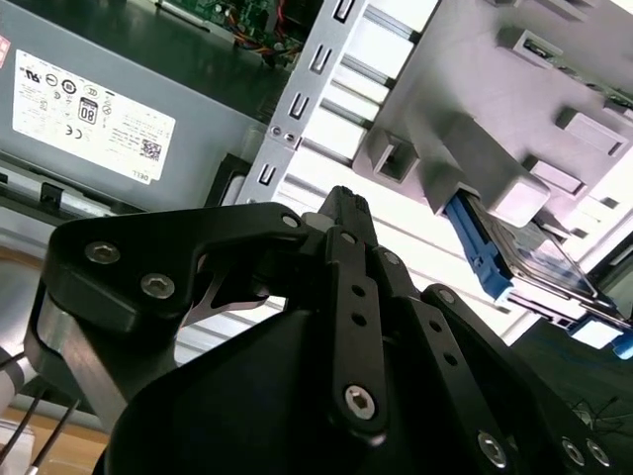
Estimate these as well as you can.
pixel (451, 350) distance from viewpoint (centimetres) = 8.8
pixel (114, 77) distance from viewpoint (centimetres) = 18.6
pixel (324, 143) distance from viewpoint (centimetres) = 36.2
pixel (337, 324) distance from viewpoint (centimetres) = 8.0
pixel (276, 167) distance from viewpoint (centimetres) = 19.2
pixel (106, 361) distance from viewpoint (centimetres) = 7.0
